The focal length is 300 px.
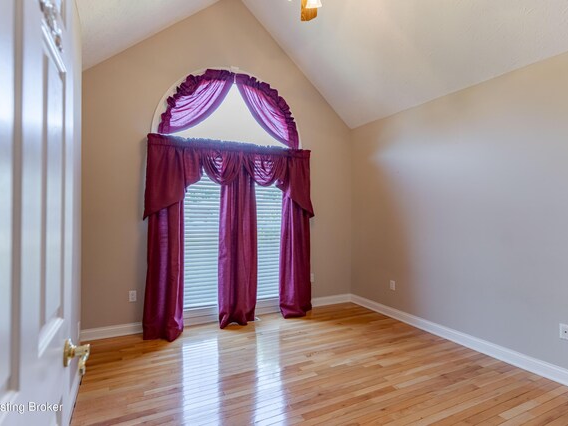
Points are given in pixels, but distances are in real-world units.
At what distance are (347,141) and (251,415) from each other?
3696 millimetres

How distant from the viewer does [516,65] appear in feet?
8.79

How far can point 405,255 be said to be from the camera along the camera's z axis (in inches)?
145

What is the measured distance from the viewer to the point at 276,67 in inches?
155

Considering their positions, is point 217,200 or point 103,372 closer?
point 103,372

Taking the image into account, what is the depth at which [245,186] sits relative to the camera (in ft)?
11.8

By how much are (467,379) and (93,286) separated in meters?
3.50

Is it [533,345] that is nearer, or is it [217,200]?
[533,345]

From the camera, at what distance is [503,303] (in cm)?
279

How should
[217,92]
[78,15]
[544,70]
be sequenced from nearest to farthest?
[78,15]
[544,70]
[217,92]

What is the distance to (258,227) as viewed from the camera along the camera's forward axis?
385cm

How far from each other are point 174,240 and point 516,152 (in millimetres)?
3346

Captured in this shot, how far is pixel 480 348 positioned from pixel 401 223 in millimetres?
1483

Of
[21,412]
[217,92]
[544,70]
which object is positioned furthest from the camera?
[217,92]

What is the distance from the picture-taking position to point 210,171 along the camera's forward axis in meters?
3.37

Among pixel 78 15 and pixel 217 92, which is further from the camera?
pixel 217 92

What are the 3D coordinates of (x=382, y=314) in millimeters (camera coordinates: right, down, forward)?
(1276, 1322, 3926)

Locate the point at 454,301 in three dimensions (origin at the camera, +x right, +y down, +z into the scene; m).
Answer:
(1.77, 0.92, 3.17)

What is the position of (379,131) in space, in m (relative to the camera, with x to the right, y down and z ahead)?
(1.27, -1.09, 4.04)

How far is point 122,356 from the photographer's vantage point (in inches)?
104

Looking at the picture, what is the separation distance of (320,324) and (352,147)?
2.56 metres

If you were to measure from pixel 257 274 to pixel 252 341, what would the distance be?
0.89 metres

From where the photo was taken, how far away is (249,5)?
367 centimetres
